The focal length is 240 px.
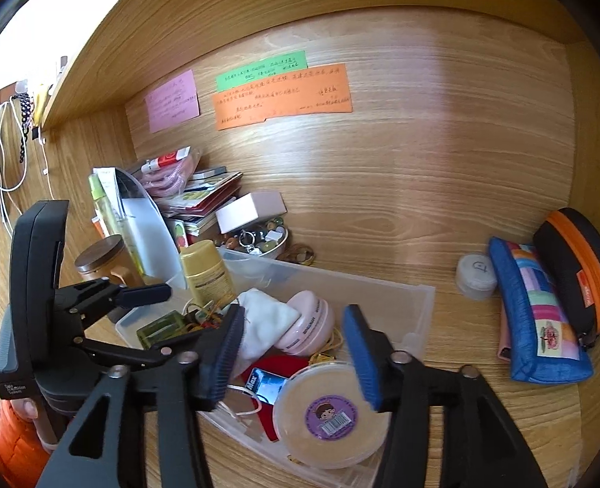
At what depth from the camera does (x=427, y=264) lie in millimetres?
315

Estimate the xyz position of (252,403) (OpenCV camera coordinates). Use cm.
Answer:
(-4.2, 14.4, 18.3)

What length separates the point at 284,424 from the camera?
0.111m

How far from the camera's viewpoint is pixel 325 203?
0.339 meters

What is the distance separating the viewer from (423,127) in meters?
0.236

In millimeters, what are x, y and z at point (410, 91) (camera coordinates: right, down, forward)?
(127, -176, 219)

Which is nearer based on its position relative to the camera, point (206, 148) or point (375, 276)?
point (375, 276)

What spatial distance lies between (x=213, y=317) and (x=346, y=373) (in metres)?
0.147

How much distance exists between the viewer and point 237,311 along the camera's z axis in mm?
108

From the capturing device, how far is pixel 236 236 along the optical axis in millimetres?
345

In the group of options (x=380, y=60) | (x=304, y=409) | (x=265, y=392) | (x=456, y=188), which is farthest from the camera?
(x=456, y=188)

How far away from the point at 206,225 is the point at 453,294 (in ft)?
1.136

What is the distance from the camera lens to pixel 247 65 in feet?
0.871

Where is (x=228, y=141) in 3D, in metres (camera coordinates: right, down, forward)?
(-0.110, -0.160, 0.346)

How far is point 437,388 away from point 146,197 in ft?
1.153

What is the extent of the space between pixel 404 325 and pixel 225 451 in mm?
199

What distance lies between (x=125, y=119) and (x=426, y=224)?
24.25 inches

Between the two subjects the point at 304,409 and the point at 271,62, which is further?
the point at 271,62

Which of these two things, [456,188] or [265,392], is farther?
[456,188]

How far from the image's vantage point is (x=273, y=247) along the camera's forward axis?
1.044 feet

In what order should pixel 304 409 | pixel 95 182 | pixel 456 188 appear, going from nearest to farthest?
1. pixel 304 409
2. pixel 456 188
3. pixel 95 182

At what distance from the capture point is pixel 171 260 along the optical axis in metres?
0.340

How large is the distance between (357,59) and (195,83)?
0.834ft
